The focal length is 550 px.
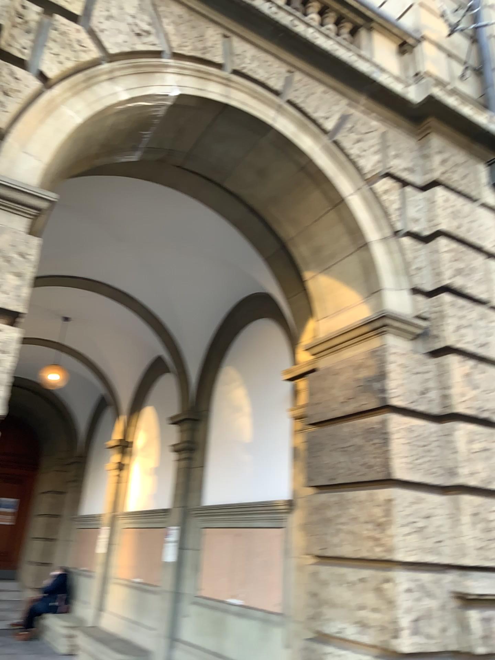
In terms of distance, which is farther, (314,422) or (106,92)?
(314,422)

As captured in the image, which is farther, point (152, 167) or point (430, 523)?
point (152, 167)

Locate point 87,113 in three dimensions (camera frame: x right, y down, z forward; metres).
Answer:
(-0.97, -1.28, 3.34)

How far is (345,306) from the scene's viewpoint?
4.64 meters

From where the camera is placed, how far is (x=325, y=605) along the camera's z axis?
3963 mm

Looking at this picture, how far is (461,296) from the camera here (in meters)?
4.35

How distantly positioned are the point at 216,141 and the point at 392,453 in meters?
2.74

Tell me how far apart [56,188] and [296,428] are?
2.76 m

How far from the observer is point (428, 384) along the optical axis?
13.5 feet

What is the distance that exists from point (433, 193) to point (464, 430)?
1991 mm

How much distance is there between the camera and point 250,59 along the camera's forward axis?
4.20 meters

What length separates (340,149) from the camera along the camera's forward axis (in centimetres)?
445

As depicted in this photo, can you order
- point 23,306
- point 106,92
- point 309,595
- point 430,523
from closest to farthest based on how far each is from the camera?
point 23,306 → point 106,92 → point 430,523 → point 309,595

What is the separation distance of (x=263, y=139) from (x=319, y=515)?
2990mm

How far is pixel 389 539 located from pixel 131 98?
332 cm

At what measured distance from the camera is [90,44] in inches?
135

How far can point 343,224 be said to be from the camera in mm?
4559

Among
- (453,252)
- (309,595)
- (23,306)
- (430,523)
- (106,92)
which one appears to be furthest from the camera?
(453,252)

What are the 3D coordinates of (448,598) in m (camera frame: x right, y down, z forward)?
(1.30, 1.77, 3.51)

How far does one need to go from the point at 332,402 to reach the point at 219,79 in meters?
2.62

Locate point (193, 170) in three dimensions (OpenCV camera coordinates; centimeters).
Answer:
(-46, -132, 473)

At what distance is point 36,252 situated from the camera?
112 inches

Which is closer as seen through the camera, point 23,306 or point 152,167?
point 23,306
